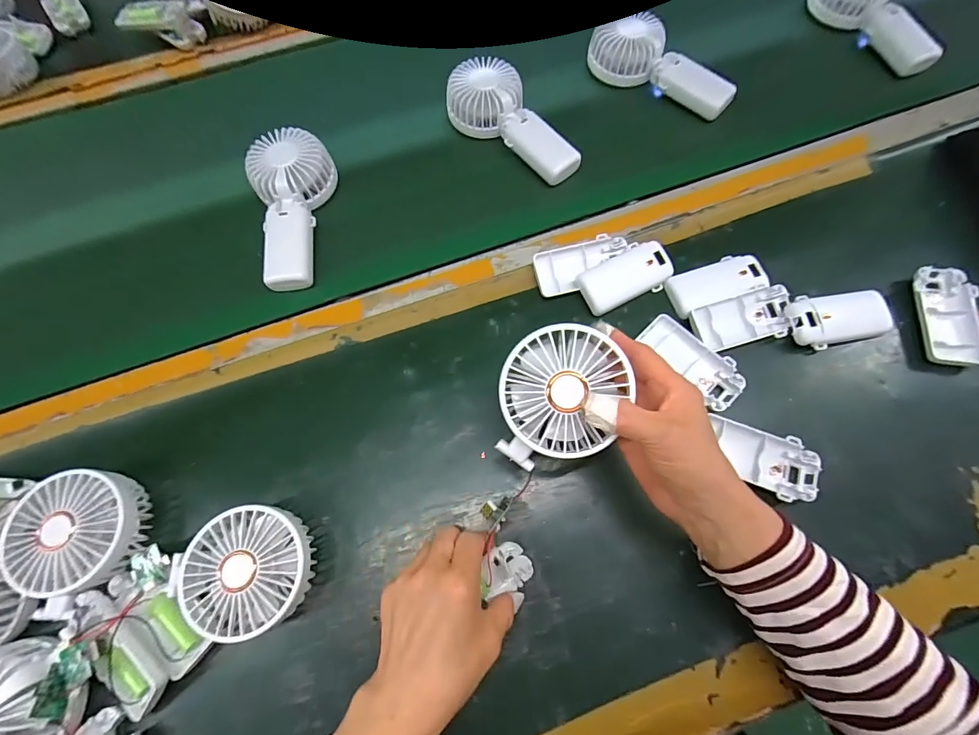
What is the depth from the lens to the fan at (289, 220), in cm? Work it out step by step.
Edges: (284, 126), (309, 287)
Actual span across the line of sight ≈ 16.9 cm
Span in pixels = √((309 - 284)² + (287 - 126)²) = 163 px
Focal length ≈ 420 px
Distance = focal length × actual span / span in pixels = 420 × 16.9 / 163 = 43.5 cm
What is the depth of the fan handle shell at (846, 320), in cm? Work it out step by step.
Edges: (790, 330), (888, 307)
Actual span across the line of sight ≈ 9.2 cm
Span in pixels = √((888 - 790)² + (330 - 307)²) = 101 px
Distance = focal length × actual span / span in pixels = 420 × 9.2 / 101 = 38.3 cm
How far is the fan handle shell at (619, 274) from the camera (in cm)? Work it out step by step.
Edges: (583, 297), (668, 256)
Actual span across the line of sight ≈ 9.0 cm
Span in pixels = √((668 - 583)² + (297 - 256)²) = 94 px
Distance = focal length × actual span / span in pixels = 420 × 9.0 / 94 = 40.2 cm
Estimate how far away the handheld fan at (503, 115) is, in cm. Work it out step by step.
Edges: (460, 63), (554, 186)
Actual span across the line of sight ≈ 17.3 cm
Span in pixels = √((554 - 460)² + (186 - 63)²) = 155 px
Distance = focal length × actual span / span in pixels = 420 × 17.3 / 155 = 46.9 cm
